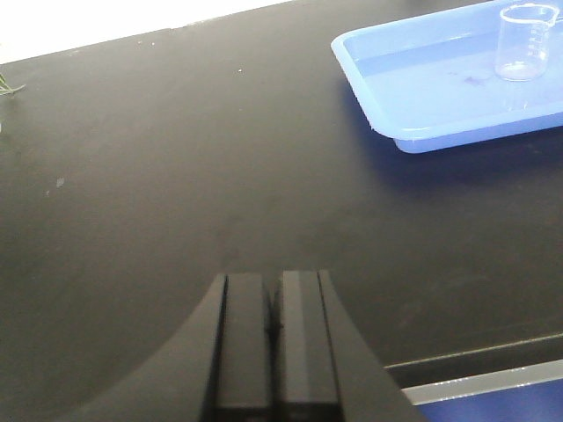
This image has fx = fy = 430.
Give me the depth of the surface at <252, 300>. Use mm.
99 mm
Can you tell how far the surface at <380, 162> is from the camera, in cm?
36.6 cm
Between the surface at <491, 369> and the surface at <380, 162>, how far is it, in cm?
18.3 cm
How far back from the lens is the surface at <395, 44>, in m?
0.523 m
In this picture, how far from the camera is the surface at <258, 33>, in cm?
69.2 cm
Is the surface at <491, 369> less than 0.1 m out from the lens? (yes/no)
No
